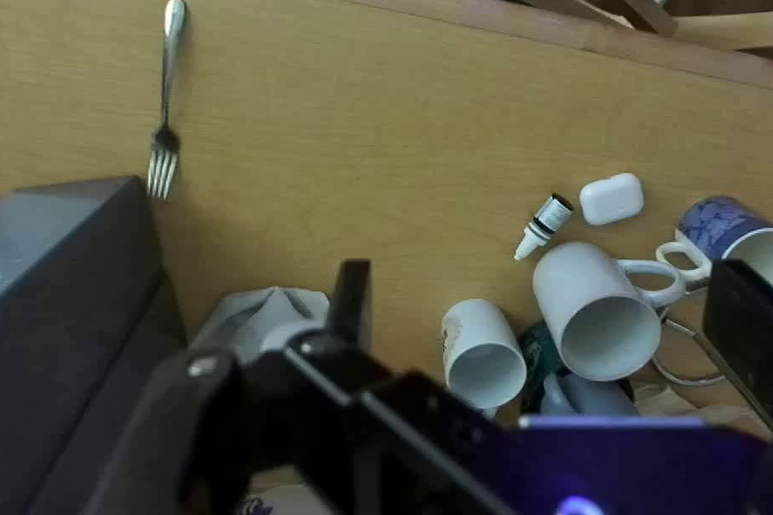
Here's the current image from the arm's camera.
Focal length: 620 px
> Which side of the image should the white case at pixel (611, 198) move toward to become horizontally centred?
left
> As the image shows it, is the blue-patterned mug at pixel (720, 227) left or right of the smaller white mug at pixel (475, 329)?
right
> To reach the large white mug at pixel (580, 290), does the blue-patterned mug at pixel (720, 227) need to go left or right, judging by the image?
left
